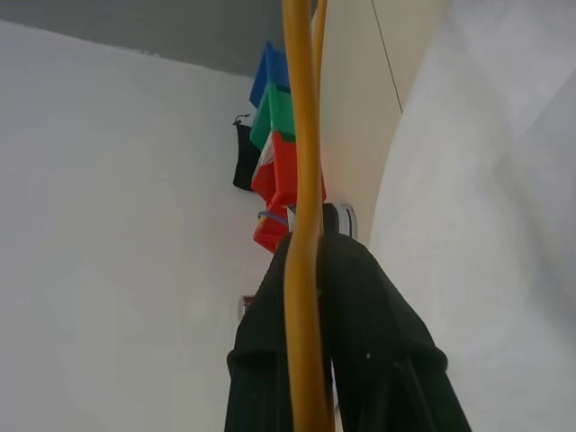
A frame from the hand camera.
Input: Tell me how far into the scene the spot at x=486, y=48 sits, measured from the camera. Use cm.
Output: 23.9 centimeters
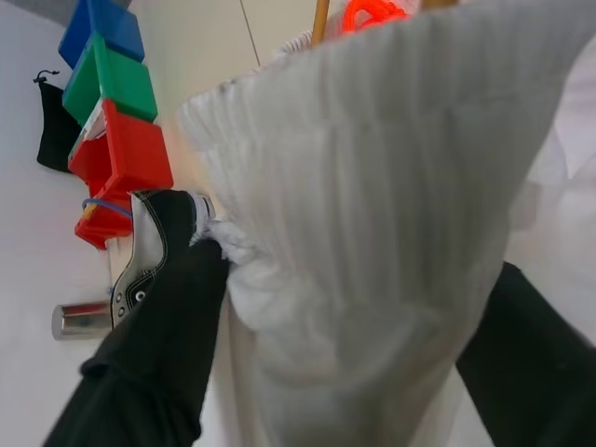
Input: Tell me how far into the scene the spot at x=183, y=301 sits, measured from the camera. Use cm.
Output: 6.8 centimeters
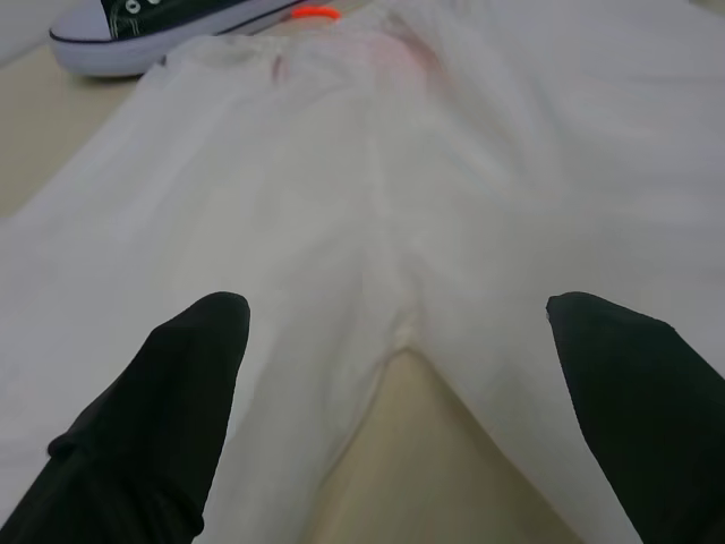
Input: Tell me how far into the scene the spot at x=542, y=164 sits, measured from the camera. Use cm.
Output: 19.3 centimeters
